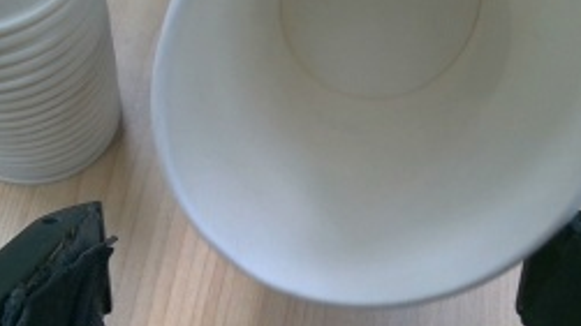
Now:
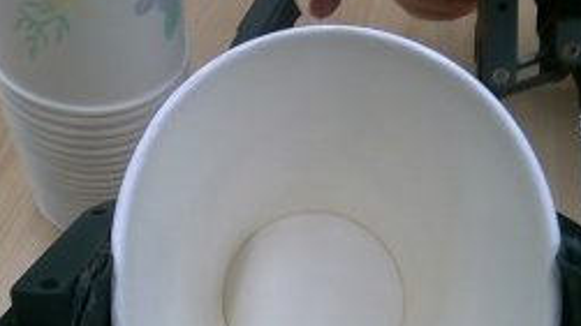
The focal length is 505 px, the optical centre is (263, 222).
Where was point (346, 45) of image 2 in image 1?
out of view
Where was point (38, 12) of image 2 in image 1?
out of view
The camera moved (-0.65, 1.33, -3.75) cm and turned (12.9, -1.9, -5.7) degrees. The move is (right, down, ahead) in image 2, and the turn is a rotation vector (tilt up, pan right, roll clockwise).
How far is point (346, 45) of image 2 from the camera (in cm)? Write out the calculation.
Match in image 1: out of view, so can't triangulate
Estimated depth ~ 8.6 cm
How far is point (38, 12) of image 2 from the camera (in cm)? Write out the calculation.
Match in image 1: out of view, so can't triangulate
Estimated depth ~ 14.2 cm
